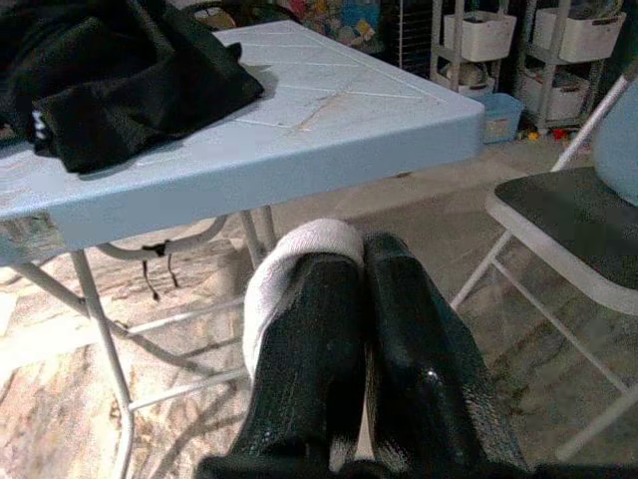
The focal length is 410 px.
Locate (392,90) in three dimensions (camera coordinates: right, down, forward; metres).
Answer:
(0.077, -0.150, 0.418)

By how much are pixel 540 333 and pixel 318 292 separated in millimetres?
1213

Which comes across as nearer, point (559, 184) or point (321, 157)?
point (321, 157)

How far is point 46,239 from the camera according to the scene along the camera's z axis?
1.007ft

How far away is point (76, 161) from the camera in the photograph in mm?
318

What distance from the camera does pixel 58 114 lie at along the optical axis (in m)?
0.323

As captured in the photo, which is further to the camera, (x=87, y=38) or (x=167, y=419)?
(x=167, y=419)

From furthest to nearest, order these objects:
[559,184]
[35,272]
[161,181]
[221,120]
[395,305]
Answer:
[559,184]
[35,272]
[221,120]
[161,181]
[395,305]

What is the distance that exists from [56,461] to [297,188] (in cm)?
98.0

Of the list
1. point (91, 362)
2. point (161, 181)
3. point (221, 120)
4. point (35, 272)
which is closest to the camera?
point (161, 181)

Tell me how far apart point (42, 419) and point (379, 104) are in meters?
1.133

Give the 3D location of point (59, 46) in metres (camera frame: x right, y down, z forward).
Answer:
(-0.241, -0.177, 0.378)

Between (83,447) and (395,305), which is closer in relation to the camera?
(395,305)

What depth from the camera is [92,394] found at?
1053 mm

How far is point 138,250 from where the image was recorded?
80.6 centimetres

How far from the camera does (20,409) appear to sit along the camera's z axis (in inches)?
41.13

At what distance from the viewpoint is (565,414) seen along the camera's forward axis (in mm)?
905

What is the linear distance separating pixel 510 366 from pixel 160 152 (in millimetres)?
995

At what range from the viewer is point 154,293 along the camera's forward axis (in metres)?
1.331

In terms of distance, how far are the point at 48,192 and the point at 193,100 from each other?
0.151 m

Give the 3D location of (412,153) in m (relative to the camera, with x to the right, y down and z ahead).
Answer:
(0.082, -0.072, 0.351)

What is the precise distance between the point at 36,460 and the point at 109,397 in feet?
0.589

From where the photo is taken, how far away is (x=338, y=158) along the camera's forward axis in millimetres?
334
